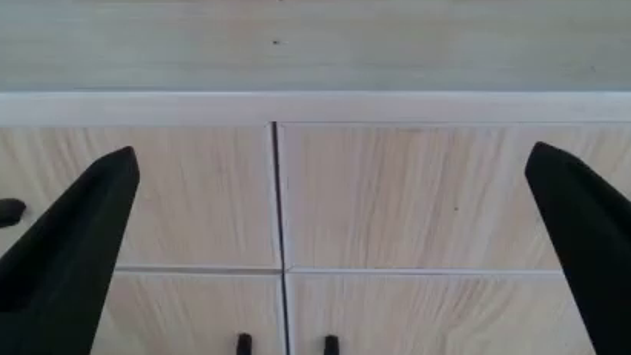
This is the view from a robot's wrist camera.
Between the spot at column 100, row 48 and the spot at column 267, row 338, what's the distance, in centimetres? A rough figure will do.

29 cm

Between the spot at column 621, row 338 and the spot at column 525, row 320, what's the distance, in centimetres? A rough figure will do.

39 cm

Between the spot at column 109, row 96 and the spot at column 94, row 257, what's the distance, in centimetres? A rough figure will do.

18 cm

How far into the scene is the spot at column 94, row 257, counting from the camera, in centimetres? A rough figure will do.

9 cm

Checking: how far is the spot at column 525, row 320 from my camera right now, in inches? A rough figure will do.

17 in

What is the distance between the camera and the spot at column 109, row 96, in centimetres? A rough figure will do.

25 cm

